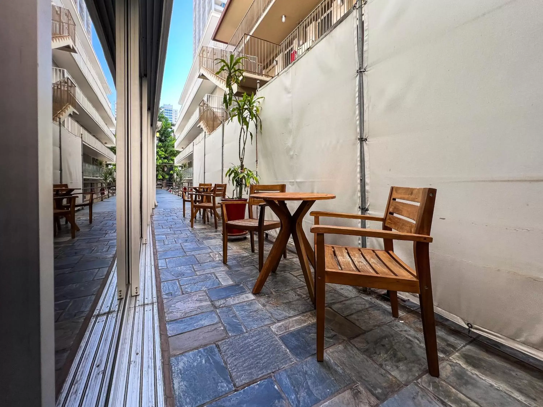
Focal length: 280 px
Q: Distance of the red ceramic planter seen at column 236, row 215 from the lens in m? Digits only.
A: 3.36
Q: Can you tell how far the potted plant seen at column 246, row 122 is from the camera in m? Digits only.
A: 3.43
